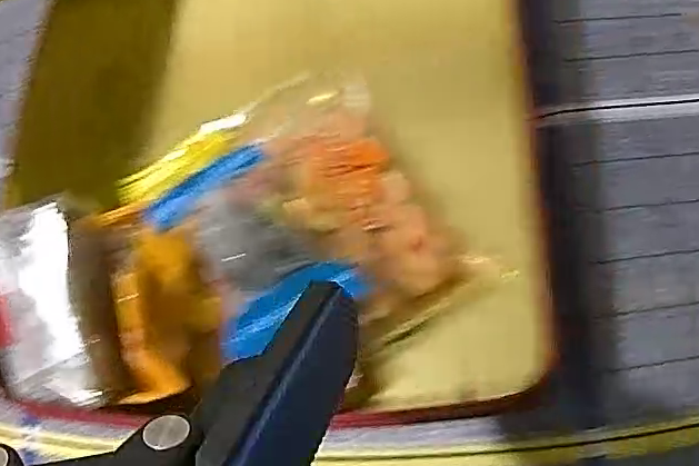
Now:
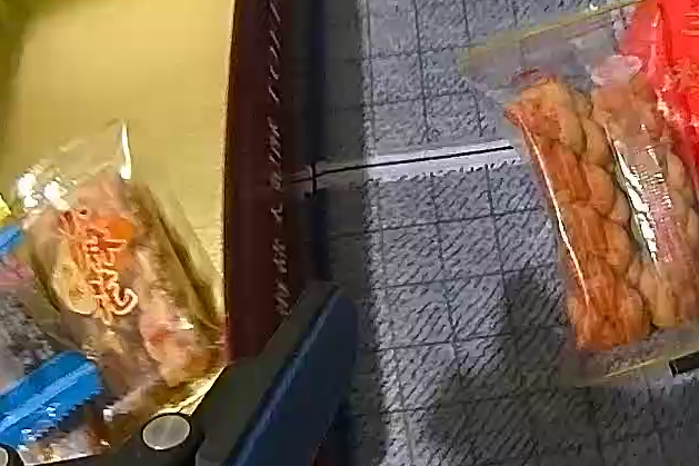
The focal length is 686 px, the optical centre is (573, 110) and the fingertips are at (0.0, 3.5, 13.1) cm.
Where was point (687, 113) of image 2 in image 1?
out of view
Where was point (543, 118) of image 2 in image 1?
out of view
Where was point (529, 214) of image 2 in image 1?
out of view
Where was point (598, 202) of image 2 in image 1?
out of view
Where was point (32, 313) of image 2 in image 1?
[284, 225]
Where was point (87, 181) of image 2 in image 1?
[329, 110]
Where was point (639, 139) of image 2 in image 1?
out of view
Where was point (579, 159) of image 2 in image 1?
out of view
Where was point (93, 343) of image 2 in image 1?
[346, 254]
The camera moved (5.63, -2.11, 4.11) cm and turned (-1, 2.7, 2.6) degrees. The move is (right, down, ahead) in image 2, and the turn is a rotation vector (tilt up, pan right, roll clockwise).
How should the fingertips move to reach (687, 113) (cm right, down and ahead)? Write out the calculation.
Match in image 1: out of view, so can't triangulate
Depth by eye ≈ 19.0 cm
Right of the camera = (x - centre x) × depth / focal length = (687 - 573) × 19.0 / 686 = 3.2 cm
Down from the camera = (y - centre y) × depth / focal length = (113 - 110) × 19.0 / 686 = 0.1 cm
Offset = (right, down, depth) - fingertips = (3.2, 0.1, 19.0) - (0.0, 3.5, 13.1) = (3.2, -3.4, 5.9) cm
Would the fingertips close on that exact spot? no
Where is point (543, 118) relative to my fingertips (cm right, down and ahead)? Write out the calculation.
Match in image 1: out of view, so can't triangulate
Depth by eye ≈ 17.5 cm
Right of the camera = (x - centre x) × depth / focal length = (543 - 573) × 17.5 / 686 = -0.8 cm
Down from the camera = (y - centre y) × depth / focal length = (118 - 110) × 17.5 / 686 = 0.2 cm
Offset = (right, down, depth) - fingertips = (-0.8, 0.2, 17.5) - (0.0, 3.5, 13.1) = (-0.8, -3.3, 4.4) cm
Would the fingertips close on that exact spot? no
